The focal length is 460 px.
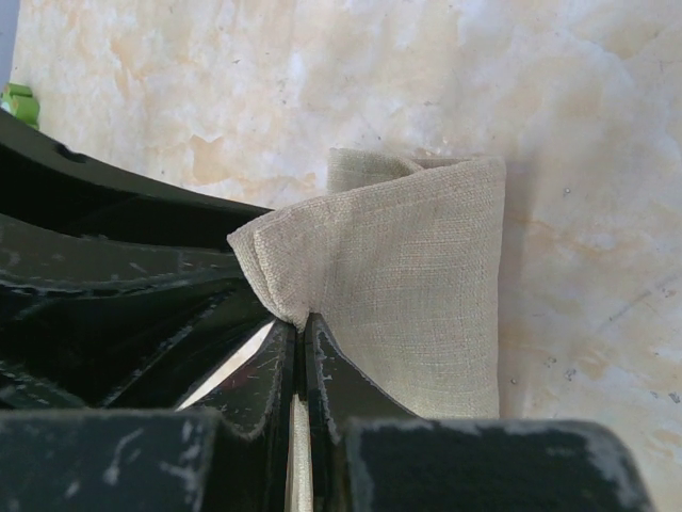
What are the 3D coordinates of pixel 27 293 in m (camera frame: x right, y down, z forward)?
(-0.061, 0.007, 0.086)

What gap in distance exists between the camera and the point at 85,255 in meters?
0.102

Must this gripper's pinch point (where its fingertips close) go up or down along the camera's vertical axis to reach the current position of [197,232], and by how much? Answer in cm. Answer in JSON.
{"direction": "up", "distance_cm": 2.9}

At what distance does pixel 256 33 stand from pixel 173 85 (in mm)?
75

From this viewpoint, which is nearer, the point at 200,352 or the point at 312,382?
the point at 312,382

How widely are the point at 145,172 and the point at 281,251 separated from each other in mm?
220

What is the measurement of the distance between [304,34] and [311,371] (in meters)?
0.179

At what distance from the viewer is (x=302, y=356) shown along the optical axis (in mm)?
112

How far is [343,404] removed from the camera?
3.07 inches

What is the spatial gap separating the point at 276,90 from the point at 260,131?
0.022 m

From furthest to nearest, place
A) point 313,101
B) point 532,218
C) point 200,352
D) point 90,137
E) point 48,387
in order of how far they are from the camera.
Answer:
1. point 90,137
2. point 313,101
3. point 532,218
4. point 200,352
5. point 48,387

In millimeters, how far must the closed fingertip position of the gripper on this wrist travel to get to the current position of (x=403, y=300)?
33

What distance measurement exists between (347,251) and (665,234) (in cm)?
9.6

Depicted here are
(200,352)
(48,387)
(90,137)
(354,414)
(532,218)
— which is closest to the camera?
(354,414)

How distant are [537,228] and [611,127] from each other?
3.8 cm

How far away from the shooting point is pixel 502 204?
0.511 feet

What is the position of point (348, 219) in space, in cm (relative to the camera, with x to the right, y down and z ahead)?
(0.2, -1.1, 13.4)

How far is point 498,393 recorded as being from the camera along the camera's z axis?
17.4cm

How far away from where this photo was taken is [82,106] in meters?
0.352

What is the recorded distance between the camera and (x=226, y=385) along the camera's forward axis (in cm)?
8.7

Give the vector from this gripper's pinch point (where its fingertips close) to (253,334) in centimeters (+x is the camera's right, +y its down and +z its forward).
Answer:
(-1.7, 0.5, 0.4)

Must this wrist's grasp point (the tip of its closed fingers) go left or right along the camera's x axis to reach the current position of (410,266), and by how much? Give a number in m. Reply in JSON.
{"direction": "right", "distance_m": 0.034}

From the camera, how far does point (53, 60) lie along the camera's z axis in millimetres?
380

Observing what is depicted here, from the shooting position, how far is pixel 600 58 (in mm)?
150

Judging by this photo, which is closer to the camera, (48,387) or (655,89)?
(48,387)

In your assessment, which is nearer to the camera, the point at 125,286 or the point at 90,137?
the point at 125,286

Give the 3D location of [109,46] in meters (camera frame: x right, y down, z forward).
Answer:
(-0.169, -0.152, 0.325)
